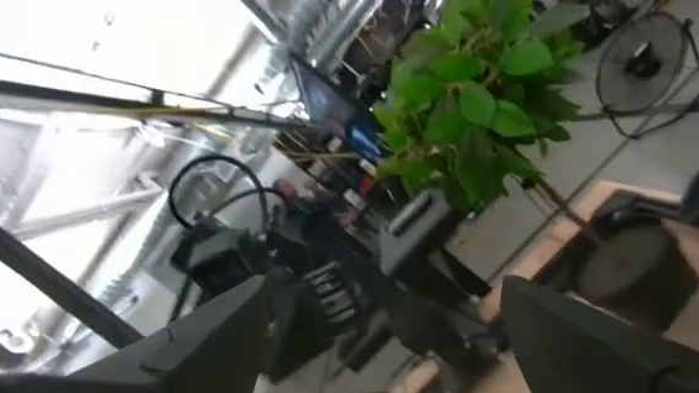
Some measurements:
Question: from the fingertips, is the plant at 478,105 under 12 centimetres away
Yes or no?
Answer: no

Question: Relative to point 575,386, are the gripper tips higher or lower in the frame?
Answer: higher

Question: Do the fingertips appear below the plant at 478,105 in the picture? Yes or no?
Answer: yes

